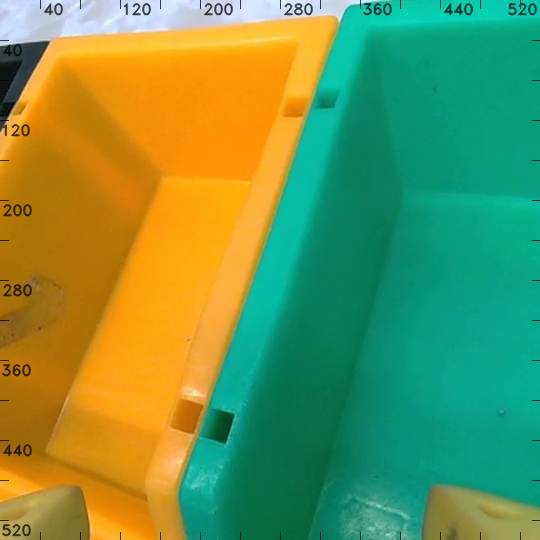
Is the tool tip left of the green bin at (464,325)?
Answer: Yes.
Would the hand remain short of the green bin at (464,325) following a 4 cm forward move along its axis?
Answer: Yes.
